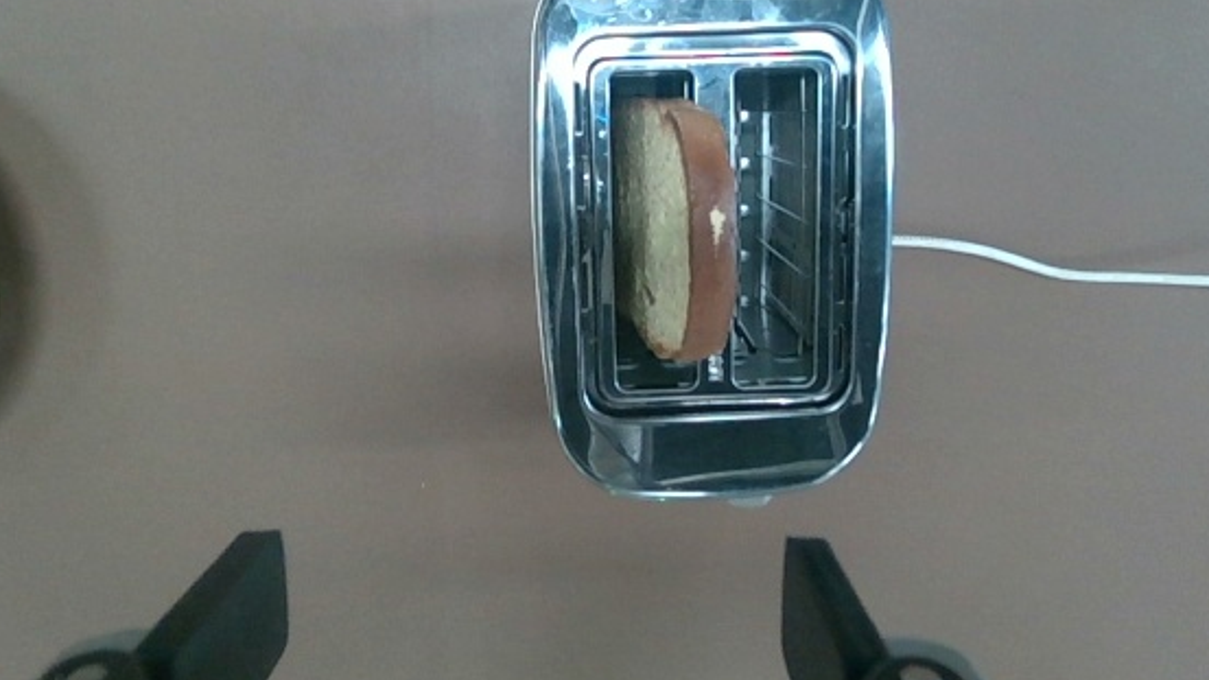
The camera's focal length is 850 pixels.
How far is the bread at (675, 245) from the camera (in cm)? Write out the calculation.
True size ≈ 10.1 cm
Opposite edges: (673, 98), (678, 359)
Apparent size = √((678 − 673)² + (359 − 98)²) = 261 px
Depth = focal length × true size ÷ apparent size = 850 × 10.1 ÷ 261 = 32.9 cm
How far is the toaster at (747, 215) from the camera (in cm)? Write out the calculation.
True size ≈ 15.3 cm
Opposite edges: (534, 215), (890, 215)
Apparent size = 890 − 534 = 356 px
Depth = focal length × true size ÷ apparent size = 850 × 15.3 ÷ 356 = 36.5 cm
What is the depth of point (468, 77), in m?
0.529
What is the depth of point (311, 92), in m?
0.530
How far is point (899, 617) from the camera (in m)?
0.592
